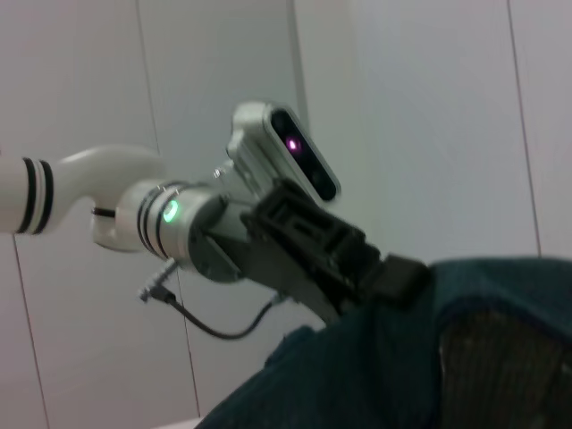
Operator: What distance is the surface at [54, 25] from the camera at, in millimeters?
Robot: About 1300 millimeters from the camera.
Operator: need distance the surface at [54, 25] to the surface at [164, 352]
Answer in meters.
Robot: I'd say 0.824 meters.
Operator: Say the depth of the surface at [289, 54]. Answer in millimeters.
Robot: I'd say 1341 millimeters.
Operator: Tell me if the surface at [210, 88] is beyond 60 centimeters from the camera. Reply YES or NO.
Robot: YES
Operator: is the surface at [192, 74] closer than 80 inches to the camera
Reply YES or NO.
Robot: YES
